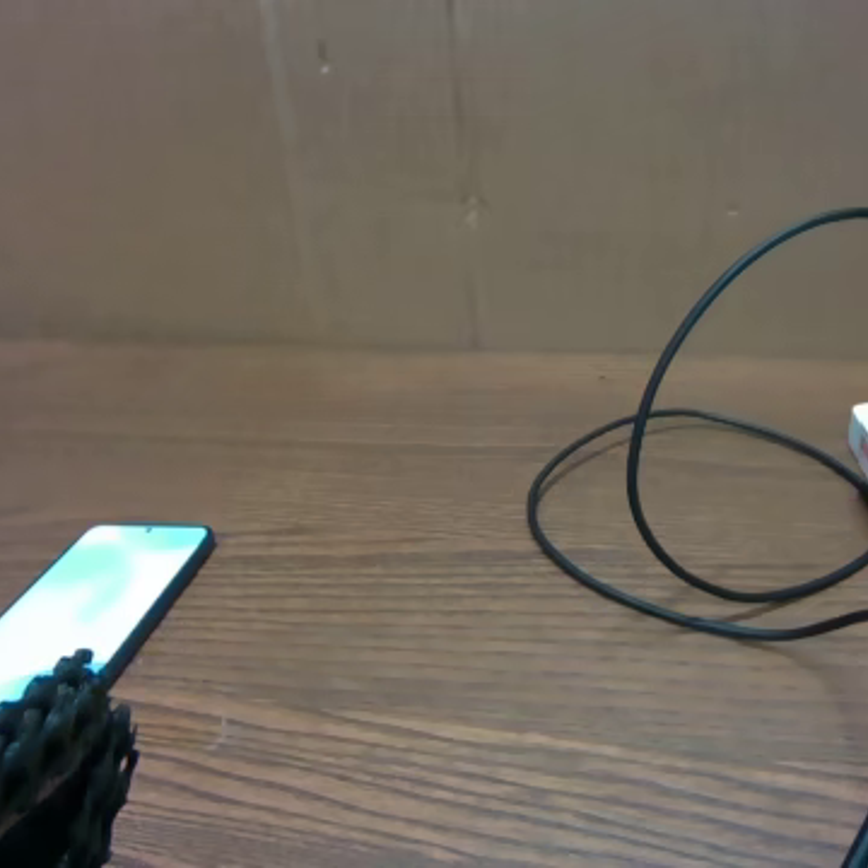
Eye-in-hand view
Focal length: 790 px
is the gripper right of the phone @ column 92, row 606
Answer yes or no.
yes
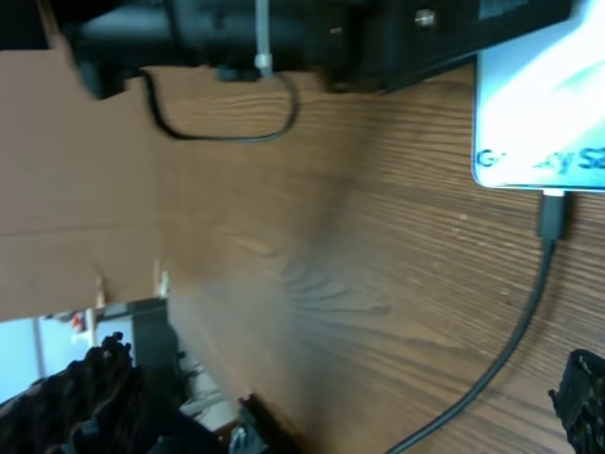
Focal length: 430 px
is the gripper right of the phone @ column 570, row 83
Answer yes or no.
no
